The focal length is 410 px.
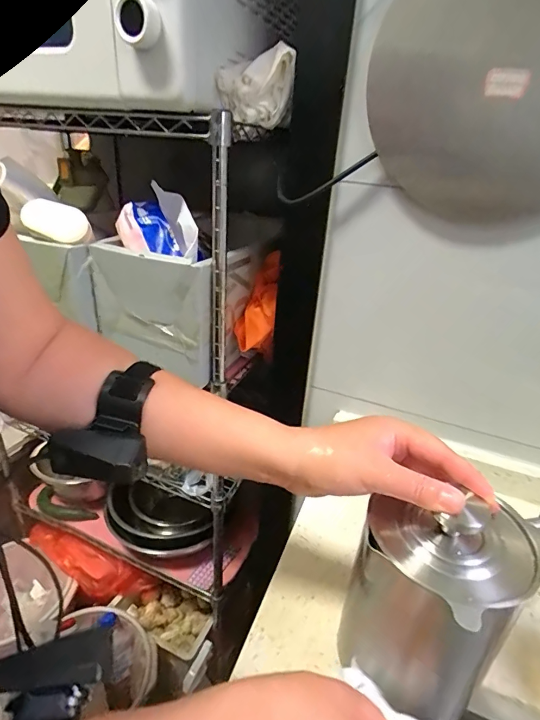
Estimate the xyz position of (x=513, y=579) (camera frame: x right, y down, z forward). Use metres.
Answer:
(0.163, 0.147, 0.277)

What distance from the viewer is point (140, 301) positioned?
0.57m

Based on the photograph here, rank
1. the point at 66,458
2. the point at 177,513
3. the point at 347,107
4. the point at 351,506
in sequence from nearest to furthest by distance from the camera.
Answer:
the point at 66,458
the point at 347,107
the point at 351,506
the point at 177,513

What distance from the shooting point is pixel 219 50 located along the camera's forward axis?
0.46m

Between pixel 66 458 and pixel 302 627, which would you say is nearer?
pixel 66 458

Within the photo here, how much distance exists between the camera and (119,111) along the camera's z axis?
0.48 m

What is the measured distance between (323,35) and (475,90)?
0.630ft

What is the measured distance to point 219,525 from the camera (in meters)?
0.74

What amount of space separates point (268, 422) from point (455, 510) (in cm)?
14.6

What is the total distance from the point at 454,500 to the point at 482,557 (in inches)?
1.80

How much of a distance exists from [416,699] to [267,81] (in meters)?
0.61

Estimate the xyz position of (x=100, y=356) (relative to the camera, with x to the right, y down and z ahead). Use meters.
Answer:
(-0.143, -0.003, 0.351)

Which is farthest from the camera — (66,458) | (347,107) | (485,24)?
(347,107)

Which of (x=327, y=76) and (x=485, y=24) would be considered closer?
(x=485, y=24)

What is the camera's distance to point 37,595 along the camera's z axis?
98.6 cm

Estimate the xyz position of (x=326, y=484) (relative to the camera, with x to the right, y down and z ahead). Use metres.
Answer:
(0.042, 0.091, 0.304)

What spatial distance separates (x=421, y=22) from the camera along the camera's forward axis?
579 mm

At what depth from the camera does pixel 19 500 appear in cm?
101.1

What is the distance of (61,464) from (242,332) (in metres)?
0.35

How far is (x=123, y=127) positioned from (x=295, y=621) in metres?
0.58

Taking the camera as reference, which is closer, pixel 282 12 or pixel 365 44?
pixel 365 44

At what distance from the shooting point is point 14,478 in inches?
40.13

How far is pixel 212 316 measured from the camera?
1.834 feet
